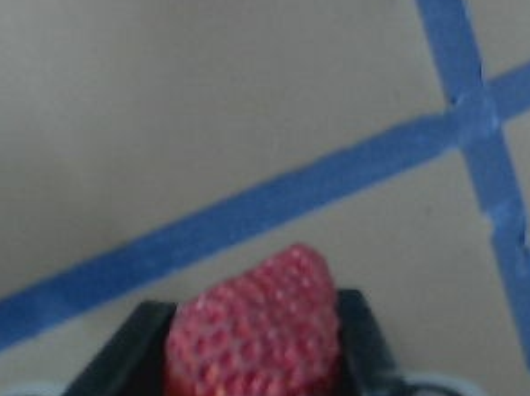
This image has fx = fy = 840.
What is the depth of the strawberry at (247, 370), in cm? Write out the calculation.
Actual span ≈ 2.7 cm
Edge pixels: (164, 367), (337, 374)
Apparent span = √((337 − 164)² + (374 − 367)²) = 173 px
Depth = focal length × actual span / apparent span = 840 × 2.7 / 173 = 13.1 cm
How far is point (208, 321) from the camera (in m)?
0.135
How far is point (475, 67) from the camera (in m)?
0.172
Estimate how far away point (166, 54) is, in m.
0.160
